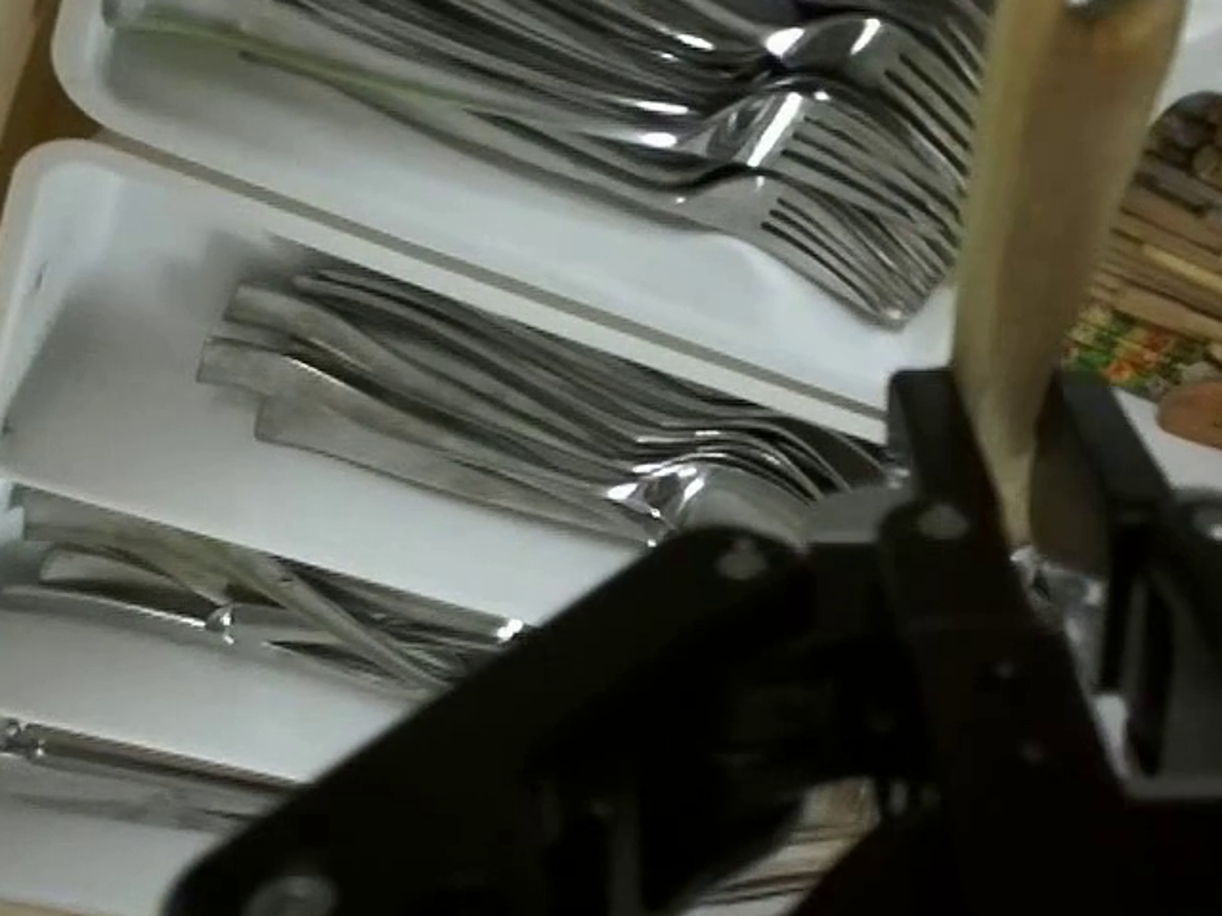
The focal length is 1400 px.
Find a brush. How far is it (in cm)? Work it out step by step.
Pixel: (1081, 81)
Opposite edges: (979, 100), (1142, 149)
Span in the image = sqrt((1142 - 979)**2 + (149 - 100)**2) = 170 px
True span ~ 1.9 cm
Depth = focal length * true span / span in the image = 1400 * 1.9 / 170 = 15.6 cm
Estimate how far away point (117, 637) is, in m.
0.490
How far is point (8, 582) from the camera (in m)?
0.476
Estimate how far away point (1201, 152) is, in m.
0.366
